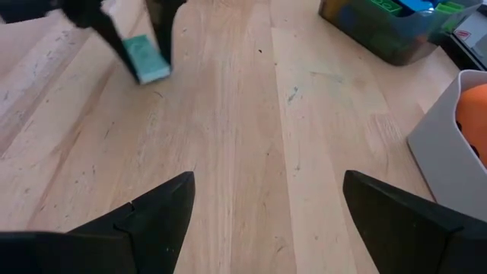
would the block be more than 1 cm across yes
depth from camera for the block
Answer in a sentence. From the lens, the block is about 24.6 cm away.
